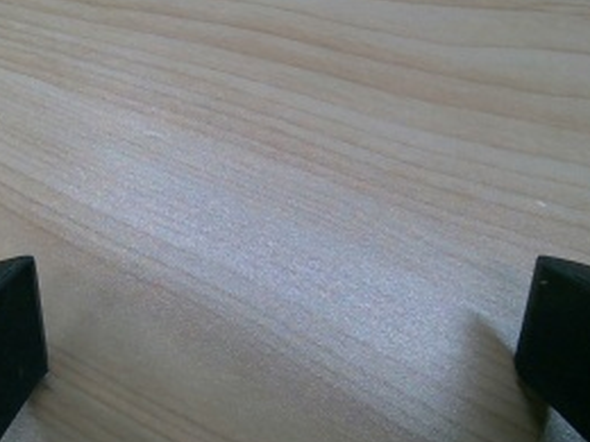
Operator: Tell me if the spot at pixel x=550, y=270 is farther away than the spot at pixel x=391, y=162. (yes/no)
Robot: No
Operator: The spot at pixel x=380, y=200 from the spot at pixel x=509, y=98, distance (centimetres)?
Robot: 4.8 centimetres
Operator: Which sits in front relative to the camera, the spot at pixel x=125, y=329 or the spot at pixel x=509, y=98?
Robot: The spot at pixel x=125, y=329
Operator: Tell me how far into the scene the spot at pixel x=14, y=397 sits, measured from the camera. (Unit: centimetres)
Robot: 6.9 centimetres
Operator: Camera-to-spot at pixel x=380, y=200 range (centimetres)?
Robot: 11.6 centimetres
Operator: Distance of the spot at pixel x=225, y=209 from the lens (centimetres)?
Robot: 11.2 centimetres
